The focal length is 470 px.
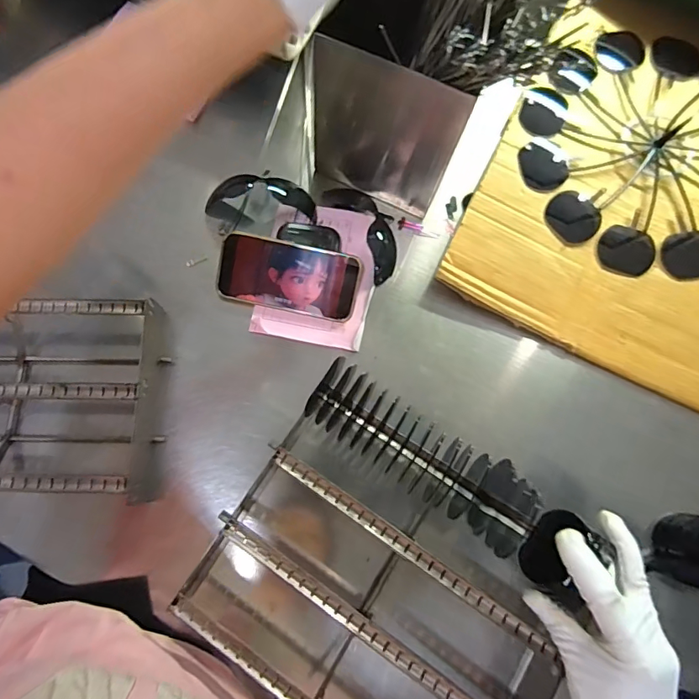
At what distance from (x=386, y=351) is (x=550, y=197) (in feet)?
0.89

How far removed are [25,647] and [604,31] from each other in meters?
0.92

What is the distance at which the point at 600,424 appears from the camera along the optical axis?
21.71 inches

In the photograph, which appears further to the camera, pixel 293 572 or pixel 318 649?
pixel 318 649

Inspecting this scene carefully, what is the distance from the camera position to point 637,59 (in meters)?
0.62

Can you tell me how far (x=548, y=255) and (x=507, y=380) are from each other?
152 mm

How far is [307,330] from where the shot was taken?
0.54 metres

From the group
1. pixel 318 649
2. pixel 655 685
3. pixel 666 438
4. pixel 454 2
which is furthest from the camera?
pixel 666 438

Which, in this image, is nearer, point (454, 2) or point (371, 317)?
point (454, 2)

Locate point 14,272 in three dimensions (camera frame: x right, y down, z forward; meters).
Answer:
(-0.170, -0.039, 0.224)

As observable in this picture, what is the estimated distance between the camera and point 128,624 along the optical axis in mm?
399

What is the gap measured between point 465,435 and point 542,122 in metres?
0.48

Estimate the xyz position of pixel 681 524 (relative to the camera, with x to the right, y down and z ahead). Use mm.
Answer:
(323, 171, 502)

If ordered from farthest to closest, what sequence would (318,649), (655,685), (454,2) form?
(318,649) > (454,2) > (655,685)

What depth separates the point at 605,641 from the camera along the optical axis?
14.28 inches

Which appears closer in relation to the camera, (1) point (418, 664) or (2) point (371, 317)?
(1) point (418, 664)

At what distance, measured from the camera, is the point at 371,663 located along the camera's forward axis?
18.06 inches

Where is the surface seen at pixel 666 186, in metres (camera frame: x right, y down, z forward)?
(0.370, -0.194, 0.591)

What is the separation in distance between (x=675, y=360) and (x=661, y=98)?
1.073 ft

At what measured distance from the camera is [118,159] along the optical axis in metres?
0.23

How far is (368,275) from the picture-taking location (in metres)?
0.55

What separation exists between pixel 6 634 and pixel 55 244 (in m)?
0.37

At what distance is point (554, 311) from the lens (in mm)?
562
